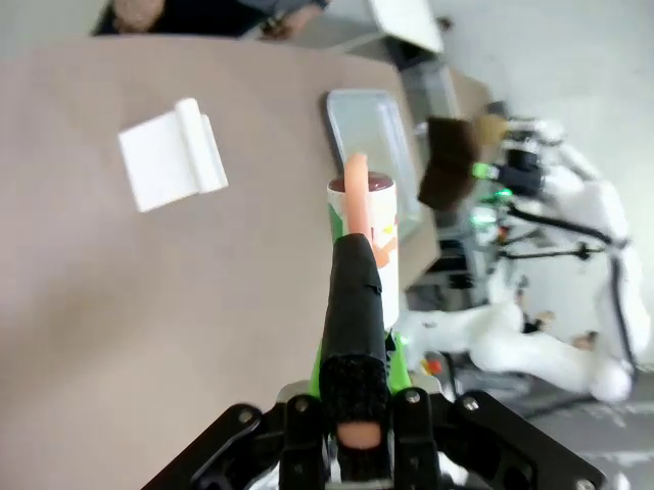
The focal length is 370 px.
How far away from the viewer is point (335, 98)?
737mm

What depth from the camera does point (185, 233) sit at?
0.467 metres

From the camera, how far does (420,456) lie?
0.271 feet

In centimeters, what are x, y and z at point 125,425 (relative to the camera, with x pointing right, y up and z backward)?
(-25.8, -19.9, -37.5)

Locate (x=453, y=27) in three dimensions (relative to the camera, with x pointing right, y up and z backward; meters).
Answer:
(1.313, 2.618, -3.346)

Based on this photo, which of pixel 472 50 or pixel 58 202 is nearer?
pixel 58 202

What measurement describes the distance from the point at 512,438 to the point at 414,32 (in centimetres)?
157.0

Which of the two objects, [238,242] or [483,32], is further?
[483,32]

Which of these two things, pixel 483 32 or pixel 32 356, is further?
pixel 483 32

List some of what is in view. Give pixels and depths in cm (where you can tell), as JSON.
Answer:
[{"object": "stand", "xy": [172, 153], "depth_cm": 39.5}, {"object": "roller", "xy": [363, 230]}, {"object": "table", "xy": [124, 307], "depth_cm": 39.3}]

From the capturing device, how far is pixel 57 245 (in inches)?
12.94

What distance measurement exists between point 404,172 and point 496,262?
168.4cm

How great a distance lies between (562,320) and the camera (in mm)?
3414

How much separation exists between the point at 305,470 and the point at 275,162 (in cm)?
58.2

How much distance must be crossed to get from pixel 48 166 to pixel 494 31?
418.5 centimetres

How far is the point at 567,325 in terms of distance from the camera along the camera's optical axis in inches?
133.58

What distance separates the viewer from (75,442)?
31.9 centimetres

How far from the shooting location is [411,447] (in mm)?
86
